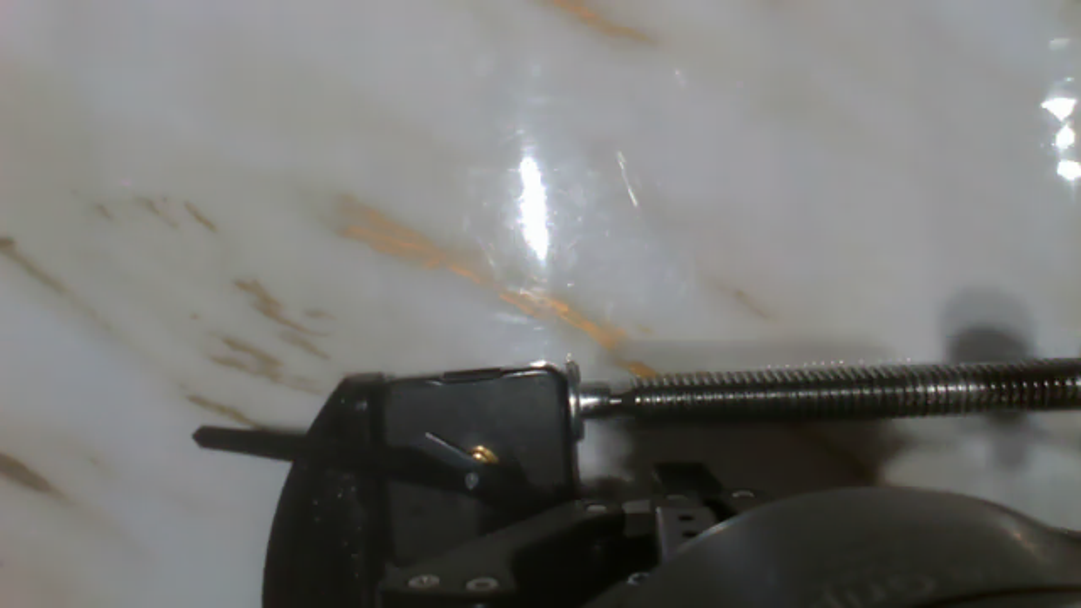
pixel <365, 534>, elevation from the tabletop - 20 millimetres
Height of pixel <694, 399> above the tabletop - 16 millimetres
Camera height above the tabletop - 245 millimetres
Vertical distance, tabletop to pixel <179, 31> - 0 millimetres
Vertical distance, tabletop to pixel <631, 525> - 107 millimetres
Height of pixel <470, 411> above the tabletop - 26 millimetres
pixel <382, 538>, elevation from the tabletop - 22 millimetres
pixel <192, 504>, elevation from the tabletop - 0 millimetres
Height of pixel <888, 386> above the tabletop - 18 millimetres
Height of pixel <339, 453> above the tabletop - 21 millimetres
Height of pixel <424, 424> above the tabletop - 26 millimetres
